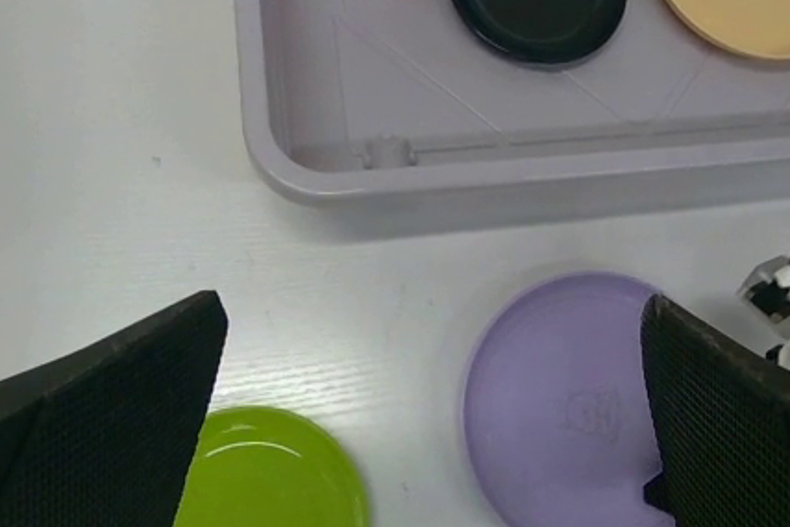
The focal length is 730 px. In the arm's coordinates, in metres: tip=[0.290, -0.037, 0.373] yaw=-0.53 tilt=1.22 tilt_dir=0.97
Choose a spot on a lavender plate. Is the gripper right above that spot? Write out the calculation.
Lavender plate: at (561, 446)
Going straight down, the gripper lands at: (359, 419)
Gap right in the picture ≈ 0.140 m
Gap up in the picture ≈ -0.017 m
Picture right, in the arm's axes = (cos(yaw), sin(yaw)) = (cos(-0.53), sin(-0.53)) = (0.863, -0.506)
Picture up, in the arm's axes = (-sin(yaw), cos(yaw)) = (0.506, 0.863)
Move = gap right * picture right + gap up * picture up = 0.140 * (0.863, -0.506) + (-0.017) * (0.506, 0.863) = (0.112, -0.086) m
Target = tip + move = (0.290, -0.037) + (0.112, -0.086) = (0.402, -0.123) m
Distance to move = sqrt(0.112^2 + (-0.086)^2) = 0.141 m
Lined up (within 0.02 m)? 0.141 >= 0.02, so no
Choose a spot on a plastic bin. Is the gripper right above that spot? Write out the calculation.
Plastic bin: at (372, 95)
Going straight down, the gripper lands at: (359, 419)
Gap right in the picture ≈ -0.001 m
Gap up in the picture ≈ 0.237 m
Picture right, in the arm's axes = (cos(yaw), sin(yaw)) = (cos(-0.53), sin(-0.53)) = (0.863, -0.506)
Picture up, in the arm's axes = (-sin(yaw), cos(yaw)) = (0.506, 0.863)
Move = gap right * picture right + gap up * picture up = -0.001 * (0.863, -0.506) + 0.237 * (0.506, 0.863) = (0.119, 0.205) m
Target = tip + move = (0.290, -0.037) + (0.119, 0.205) = (0.409, 0.168) m
Distance to move = sqrt(0.119^2 + 0.205^2) = 0.237 m
Lined up (within 0.02 m)? 0.237 >= 0.02, so no
